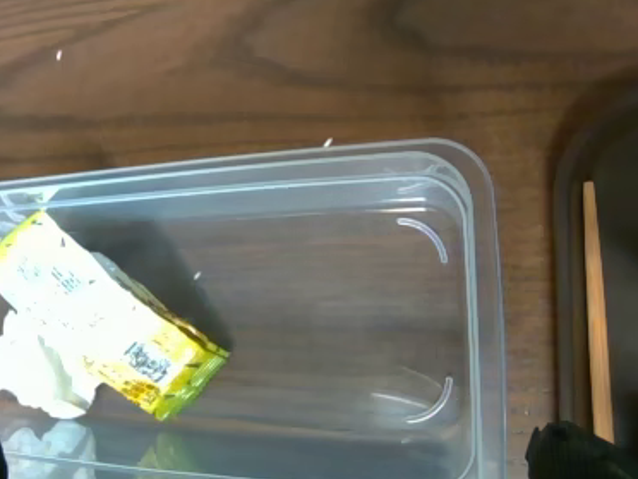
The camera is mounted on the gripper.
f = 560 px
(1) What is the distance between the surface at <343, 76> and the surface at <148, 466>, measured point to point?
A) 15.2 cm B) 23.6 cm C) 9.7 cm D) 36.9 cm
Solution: B
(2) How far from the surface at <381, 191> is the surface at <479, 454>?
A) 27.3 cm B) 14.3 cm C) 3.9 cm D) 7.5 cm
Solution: B
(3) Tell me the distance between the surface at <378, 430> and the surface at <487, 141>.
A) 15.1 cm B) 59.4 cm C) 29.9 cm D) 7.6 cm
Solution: A
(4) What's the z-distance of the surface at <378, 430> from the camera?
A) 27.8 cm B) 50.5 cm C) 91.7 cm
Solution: A
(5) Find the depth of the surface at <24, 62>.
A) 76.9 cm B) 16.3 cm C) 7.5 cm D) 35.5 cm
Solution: D
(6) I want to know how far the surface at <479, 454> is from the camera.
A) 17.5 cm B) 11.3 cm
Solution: A
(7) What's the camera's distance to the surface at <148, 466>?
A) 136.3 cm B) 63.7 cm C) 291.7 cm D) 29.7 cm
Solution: D
